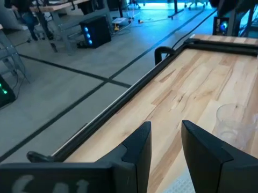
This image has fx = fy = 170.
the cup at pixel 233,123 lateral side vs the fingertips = Right.
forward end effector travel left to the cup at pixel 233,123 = 11.5 in.
